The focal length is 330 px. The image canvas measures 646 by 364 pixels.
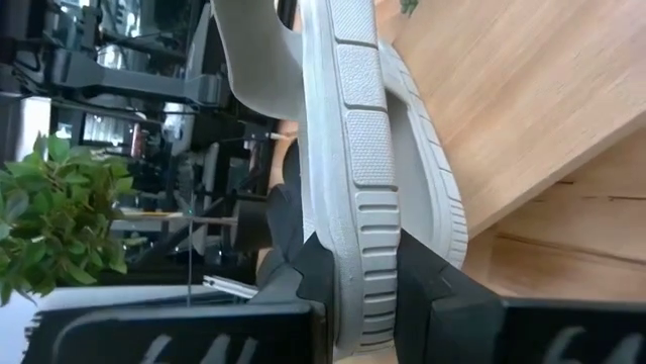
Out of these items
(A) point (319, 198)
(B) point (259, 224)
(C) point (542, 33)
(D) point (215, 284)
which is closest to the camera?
(A) point (319, 198)

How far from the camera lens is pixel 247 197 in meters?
0.575

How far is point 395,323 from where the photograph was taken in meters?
0.082

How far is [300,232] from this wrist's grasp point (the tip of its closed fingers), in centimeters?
21.9

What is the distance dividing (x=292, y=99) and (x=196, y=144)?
0.994m

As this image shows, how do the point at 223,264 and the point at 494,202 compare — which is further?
the point at 223,264

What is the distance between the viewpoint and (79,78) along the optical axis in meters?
0.578

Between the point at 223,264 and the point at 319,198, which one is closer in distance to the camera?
the point at 319,198

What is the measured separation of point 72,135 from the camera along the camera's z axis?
3.216 m

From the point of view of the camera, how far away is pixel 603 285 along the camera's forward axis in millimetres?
188

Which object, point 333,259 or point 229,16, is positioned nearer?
point 333,259

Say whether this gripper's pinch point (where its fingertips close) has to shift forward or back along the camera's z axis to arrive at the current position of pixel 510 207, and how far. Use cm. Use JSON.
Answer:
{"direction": "forward", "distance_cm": 9.1}

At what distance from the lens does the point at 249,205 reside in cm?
55.8

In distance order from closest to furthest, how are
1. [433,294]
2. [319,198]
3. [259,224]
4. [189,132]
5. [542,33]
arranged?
[433,294], [319,198], [542,33], [259,224], [189,132]

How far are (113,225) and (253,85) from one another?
0.447 meters

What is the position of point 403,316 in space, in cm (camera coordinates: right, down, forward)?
(1.7, 3.1, 7.6)

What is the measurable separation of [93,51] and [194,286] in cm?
101.4

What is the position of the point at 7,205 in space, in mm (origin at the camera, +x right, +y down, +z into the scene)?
(-379, 28, 381)

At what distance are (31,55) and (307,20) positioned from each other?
699 millimetres

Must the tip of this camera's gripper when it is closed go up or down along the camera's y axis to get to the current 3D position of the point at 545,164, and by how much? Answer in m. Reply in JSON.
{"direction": "up", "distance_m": 0.029}

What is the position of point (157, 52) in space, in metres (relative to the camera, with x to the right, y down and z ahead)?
(-0.763, -0.579, 1.442)

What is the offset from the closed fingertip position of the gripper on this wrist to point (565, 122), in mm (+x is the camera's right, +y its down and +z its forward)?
(117, -51, 66)

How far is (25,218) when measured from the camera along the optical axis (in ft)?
1.261

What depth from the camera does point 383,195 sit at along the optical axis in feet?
0.290

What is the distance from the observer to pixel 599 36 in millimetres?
166

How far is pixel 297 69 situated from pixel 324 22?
7.9 cm

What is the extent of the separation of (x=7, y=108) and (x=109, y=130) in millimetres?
767
